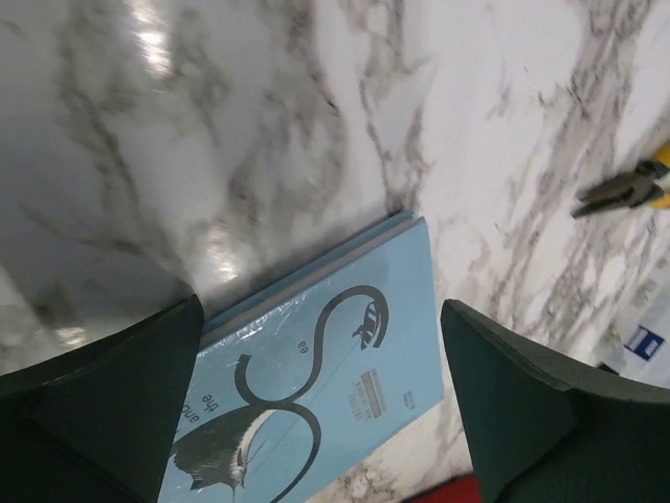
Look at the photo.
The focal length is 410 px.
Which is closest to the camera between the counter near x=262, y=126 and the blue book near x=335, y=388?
the counter

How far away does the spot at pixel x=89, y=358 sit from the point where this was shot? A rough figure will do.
90 millimeters

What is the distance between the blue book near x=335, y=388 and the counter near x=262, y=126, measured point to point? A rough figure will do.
124 millimeters

